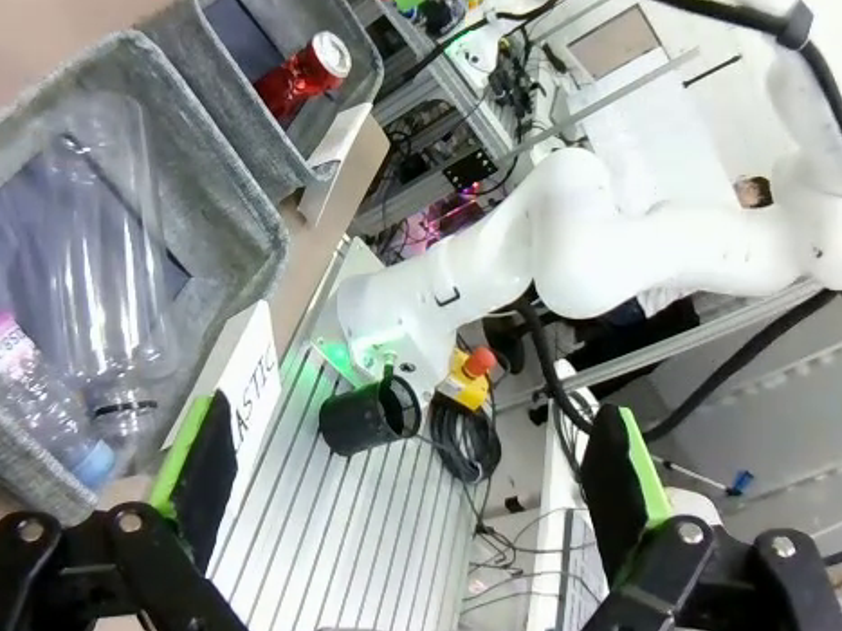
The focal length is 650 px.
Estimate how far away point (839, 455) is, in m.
2.265
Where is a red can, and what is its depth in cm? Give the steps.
Pixel: (318, 67)
Opposite edges: (291, 56), (320, 93)
Apparent size = √((320 - 291)² + (93 - 56)²) = 47 px
Actual size ≈ 4.8 cm
Depth = focal length · actual size / apparent size = 650 · 4.8 / 47 = 66.4 cm
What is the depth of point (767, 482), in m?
2.464
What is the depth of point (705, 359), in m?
2.891
